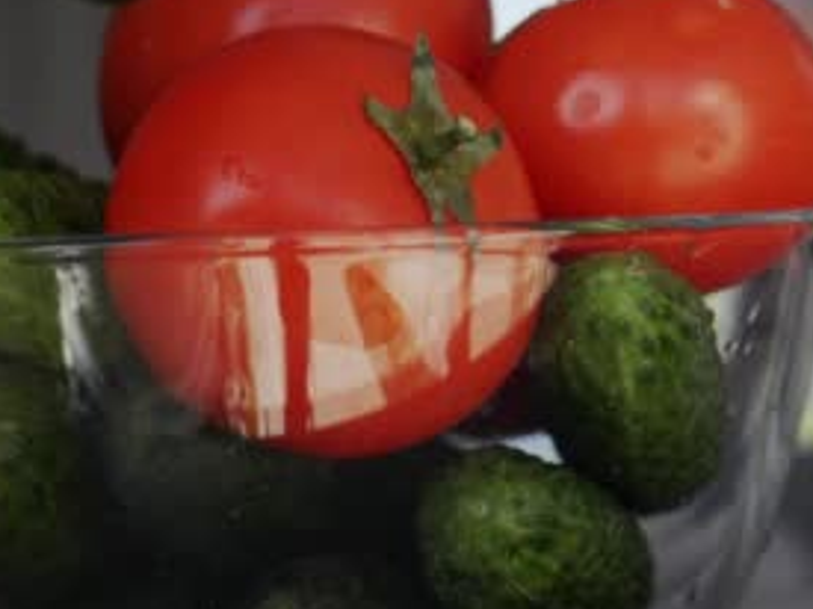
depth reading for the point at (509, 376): 648 millimeters.
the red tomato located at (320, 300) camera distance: 636 millimeters.
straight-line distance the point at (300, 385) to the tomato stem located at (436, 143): 49 millimeters.
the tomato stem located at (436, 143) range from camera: 650 millimeters.
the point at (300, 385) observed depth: 638 millimeters.
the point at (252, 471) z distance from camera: 641 millimeters.
